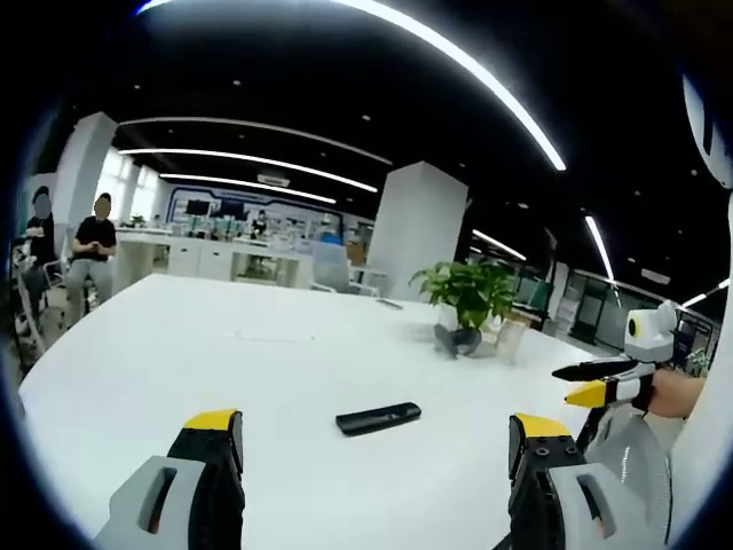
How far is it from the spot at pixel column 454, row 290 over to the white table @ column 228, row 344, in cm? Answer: 67.0 centimeters.
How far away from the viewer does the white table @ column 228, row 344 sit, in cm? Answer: 45.7 centimeters.
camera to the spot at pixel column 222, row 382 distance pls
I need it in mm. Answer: 334 millimeters.
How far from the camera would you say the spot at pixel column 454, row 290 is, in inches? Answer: 30.2 inches.
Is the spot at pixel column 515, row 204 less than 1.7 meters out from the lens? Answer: No.
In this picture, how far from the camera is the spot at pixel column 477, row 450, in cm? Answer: 31.1 centimeters.
